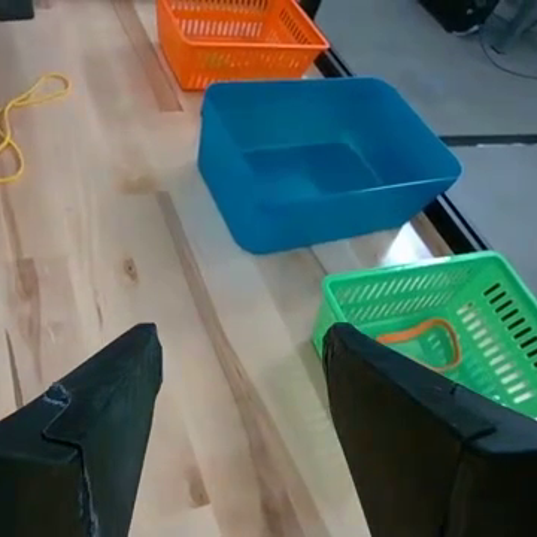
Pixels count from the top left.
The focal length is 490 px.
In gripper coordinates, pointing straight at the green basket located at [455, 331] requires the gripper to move down.
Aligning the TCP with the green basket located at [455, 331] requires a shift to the right.
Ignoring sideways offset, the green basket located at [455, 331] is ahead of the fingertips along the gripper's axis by 22.2 cm.
